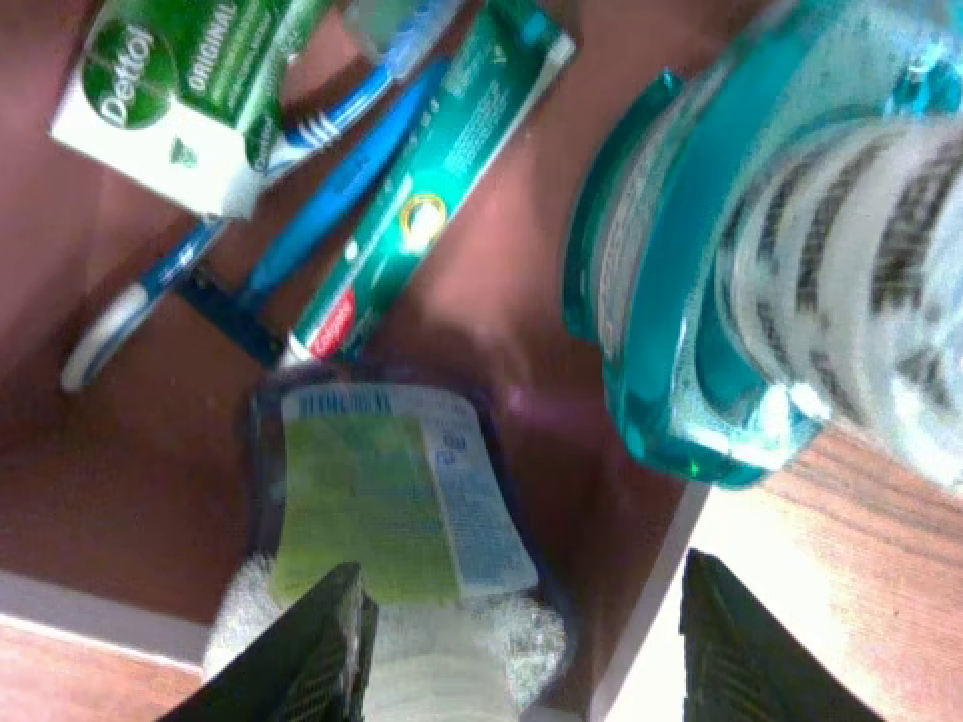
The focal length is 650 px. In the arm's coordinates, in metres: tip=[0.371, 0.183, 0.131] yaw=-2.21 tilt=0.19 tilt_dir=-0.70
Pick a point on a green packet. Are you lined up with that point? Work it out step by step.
Green packet: pixel (171, 99)
Going straight down, the gripper lands at: (495, 365)
Error right in the image ≈ -0.087 m
Error up in the image ≈ 0.082 m
Image right, in the arm's axes = (cos(yaw), sin(yaw)) = (cos(-2.21), sin(-2.21)) = (-0.597, -0.803)
Image up, in the arm's axes = (-sin(yaw), cos(yaw)) = (0.803, -0.597)
Move = error right × image right + error up × image up = -0.087 × (-0.597, -0.803) + 0.082 × (0.803, -0.597) = (0.118, 0.021) m
New position = tip + move = (0.371, 0.183) + (0.118, 0.021) = (0.489, 0.204) m
Distance to move = √(0.118² + 0.021²) = 0.120 m
Lined up (within 0.02 m)? 0.120 ≥ 0.02, so no
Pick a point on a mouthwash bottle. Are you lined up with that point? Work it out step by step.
Mouthwash bottle: pixel (835, 63)
Going straight down, the gripper lands at: (495, 365)
Error right in the image ≈ 0.043 m
Error up in the image ≈ 0.074 m
Image right, in the arm's axes = (cos(yaw), sin(yaw)) = (cos(-2.21), sin(-2.21)) = (-0.597, -0.803)
Image up, in the arm's axes = (-sin(yaw), cos(yaw)) = (0.803, -0.597)
Move = error right × image right + error up × image up = 0.043 × (-0.597, -0.803) + 0.074 × (0.803, -0.597) = (0.034, -0.079) m
New position = tip + move = (0.371, 0.183) + (0.034, -0.079) = (0.405, 0.104) m
Distance to move = √(0.034² + (-0.079)²) = 0.086 m
Lined up (within 0.02 m)? 0.086 ≥ 0.02, so no
